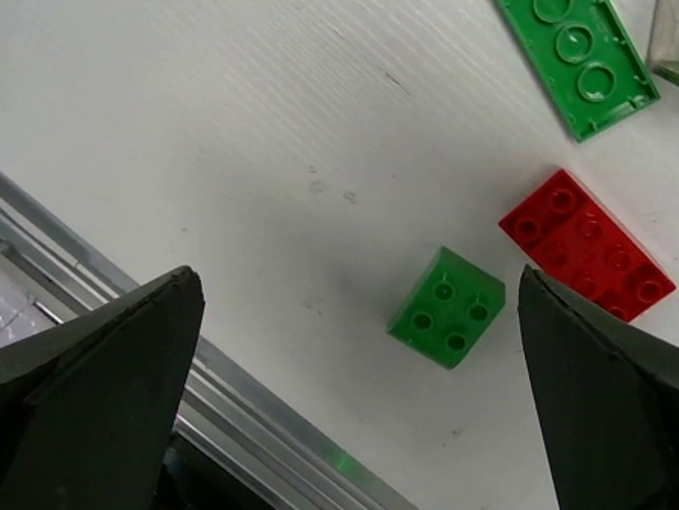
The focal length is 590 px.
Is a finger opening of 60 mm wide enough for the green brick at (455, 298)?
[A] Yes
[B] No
A

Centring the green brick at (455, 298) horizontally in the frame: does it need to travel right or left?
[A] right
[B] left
B

